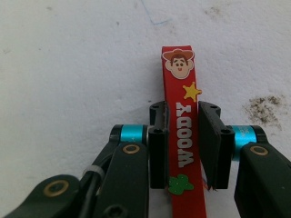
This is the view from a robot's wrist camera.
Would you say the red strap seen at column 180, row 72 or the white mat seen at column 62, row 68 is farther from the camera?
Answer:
white mat
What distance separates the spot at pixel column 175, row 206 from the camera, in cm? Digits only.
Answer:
8.5
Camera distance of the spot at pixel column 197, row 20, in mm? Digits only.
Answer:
128
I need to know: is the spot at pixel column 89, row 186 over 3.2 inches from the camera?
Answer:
No.
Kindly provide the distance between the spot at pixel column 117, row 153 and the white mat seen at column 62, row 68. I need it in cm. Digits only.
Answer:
8.3
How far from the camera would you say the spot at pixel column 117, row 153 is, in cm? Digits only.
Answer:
6.8
